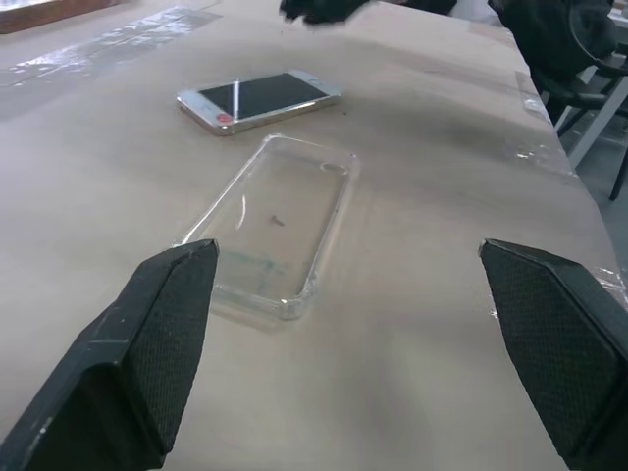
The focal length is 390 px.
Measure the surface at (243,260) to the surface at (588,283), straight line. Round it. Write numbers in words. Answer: Five inches.
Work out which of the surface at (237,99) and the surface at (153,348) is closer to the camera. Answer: The surface at (153,348).
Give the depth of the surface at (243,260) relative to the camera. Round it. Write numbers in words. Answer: Six inches.
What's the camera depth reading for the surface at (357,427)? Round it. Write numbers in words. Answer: Four inches.
